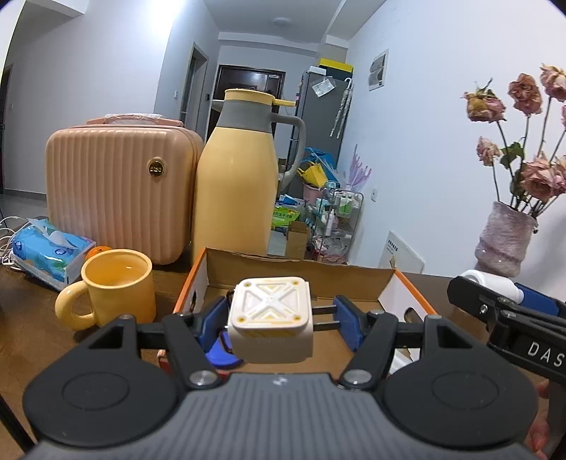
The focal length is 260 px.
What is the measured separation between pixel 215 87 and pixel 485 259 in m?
4.69

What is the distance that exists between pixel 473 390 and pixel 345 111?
303.6 cm

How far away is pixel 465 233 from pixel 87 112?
10.887ft

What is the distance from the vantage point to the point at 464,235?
859 millimetres

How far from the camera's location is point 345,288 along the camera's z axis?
432 millimetres

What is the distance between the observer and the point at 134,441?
3.4 cm

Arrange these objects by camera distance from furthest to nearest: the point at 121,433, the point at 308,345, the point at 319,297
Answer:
the point at 319,297
the point at 308,345
the point at 121,433

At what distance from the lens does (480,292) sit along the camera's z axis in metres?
0.12

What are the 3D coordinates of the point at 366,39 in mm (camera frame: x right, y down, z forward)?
(894, -2083, 2117)

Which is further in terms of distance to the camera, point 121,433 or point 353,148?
point 353,148

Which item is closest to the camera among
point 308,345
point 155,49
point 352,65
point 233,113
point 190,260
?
point 308,345

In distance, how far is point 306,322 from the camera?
0.11 metres

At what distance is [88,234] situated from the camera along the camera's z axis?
382 millimetres

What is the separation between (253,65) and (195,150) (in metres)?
4.44

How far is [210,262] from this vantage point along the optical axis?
395 mm

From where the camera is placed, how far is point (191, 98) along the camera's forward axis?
3.40 meters

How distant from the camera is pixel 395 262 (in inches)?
52.69

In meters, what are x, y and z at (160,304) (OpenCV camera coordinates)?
(-0.174, 0.099, 0.343)

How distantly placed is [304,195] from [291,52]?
2869 mm

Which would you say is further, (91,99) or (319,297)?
(91,99)

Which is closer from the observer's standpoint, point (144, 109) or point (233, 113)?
point (233, 113)

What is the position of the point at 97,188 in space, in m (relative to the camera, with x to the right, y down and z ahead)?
(-0.303, -0.078, 0.355)

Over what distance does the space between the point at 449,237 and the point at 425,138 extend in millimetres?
574
